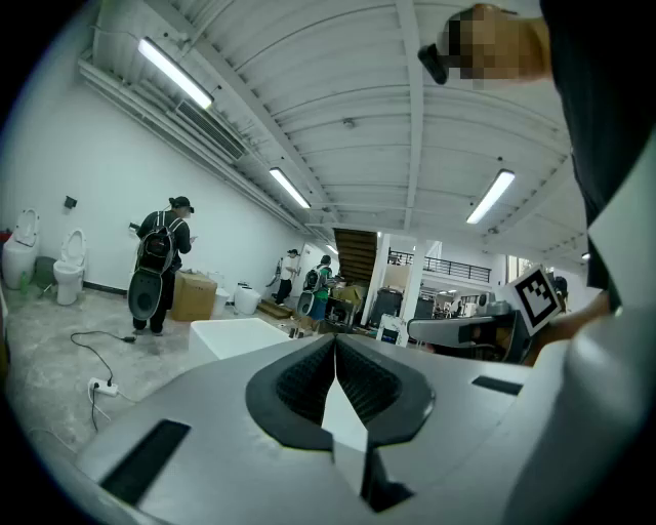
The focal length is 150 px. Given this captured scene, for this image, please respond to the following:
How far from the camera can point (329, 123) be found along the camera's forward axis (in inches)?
58.12

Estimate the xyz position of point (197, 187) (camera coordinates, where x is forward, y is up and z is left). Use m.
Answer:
(2.122, 1.347, 2.414)

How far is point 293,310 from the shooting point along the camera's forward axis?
13.204 ft

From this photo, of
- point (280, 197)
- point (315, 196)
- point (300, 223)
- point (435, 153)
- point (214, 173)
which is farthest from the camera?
point (300, 223)

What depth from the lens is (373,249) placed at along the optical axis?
4436 millimetres

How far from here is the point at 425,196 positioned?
2264mm

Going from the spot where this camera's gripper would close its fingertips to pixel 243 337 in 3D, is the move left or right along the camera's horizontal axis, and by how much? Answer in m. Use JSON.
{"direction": "left", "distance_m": 0.823}

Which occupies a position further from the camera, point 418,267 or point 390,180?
point 418,267

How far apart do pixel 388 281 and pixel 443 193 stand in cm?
331.0

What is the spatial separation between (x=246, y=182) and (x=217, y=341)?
2.822 metres

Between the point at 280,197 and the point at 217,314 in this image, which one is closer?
the point at 217,314

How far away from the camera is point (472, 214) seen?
1.748 m

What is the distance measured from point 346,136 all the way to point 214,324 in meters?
2.449

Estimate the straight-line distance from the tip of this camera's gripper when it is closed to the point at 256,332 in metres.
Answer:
1.562

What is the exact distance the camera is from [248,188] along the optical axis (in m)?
2.736

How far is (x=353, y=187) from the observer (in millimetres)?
2675

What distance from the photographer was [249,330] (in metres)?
1.303

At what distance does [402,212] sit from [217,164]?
11.862ft

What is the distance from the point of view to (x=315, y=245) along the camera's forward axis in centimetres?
591.2

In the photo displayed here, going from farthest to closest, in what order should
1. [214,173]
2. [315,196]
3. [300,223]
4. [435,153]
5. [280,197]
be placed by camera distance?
1. [300,223]
2. [280,197]
3. [315,196]
4. [214,173]
5. [435,153]

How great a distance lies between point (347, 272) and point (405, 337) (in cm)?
324.5

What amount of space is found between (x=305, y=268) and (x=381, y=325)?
3.610 metres

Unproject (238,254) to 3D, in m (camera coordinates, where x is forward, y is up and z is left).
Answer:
(3.274, 0.153, 2.144)

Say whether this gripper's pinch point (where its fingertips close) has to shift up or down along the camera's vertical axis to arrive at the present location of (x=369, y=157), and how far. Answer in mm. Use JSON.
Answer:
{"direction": "up", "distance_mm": 1491}

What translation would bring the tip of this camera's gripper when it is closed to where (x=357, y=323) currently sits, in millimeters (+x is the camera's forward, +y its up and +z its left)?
(3429, -1444, -628)

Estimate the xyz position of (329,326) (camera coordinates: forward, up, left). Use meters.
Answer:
(3.399, -1.504, 0.028)

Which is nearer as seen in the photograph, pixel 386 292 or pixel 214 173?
pixel 214 173
